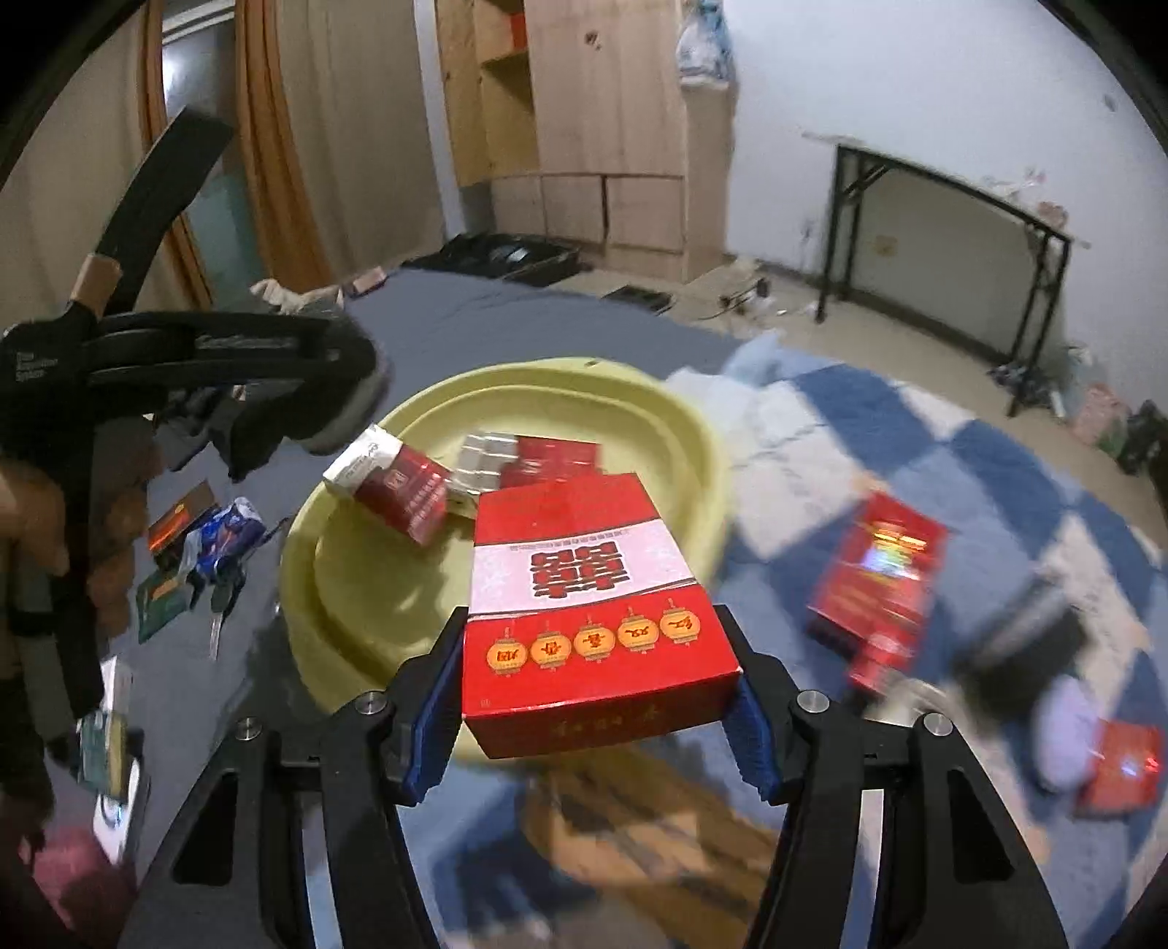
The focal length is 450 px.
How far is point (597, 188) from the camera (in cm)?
164.5
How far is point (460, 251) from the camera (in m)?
1.80
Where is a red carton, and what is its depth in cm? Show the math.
Location: (584, 621)
Endpoints: (465, 630), (704, 590)
Apparent span = √((704 − 465)² + (630 − 590)²) = 242 px
Actual span ≈ 5.7 cm
Depth = focal length × actual span ÷ apparent span = 450 × 5.7 ÷ 242 = 10.6 cm
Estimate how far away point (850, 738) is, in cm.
6.0
